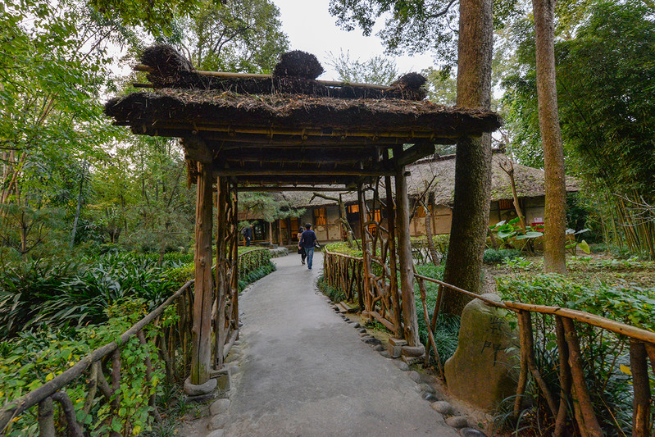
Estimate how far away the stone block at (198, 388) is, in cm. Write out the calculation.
Edge pixels: (183, 384), (216, 387)
Real size ~ 32.3 cm
Apparent size = sqrt((216 - 183)**2 + (387 - 384)**2) = 33 px
Focal length ~ 270 px
Depth = focal length * real size / apparent size = 270 * 32.3 / 33 = 264.3 cm
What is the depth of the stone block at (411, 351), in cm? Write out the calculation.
Edge pixels: (400, 350), (425, 352)
Real size ~ 29.3 cm
Apparent size = sqrt((425 - 400)**2 + (352 - 350)**2) = 25 px
Depth = focal length * real size / apparent size = 270 * 29.3 / 25 = 316.4 cm
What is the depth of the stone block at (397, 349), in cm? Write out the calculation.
Edge pixels: (394, 338), (394, 358)
Real size ~ 25.5 cm
Apparent size = 358 - 338 = 20 px
Depth = focal length * real size / apparent size = 270 * 25.5 / 20 = 344.2 cm
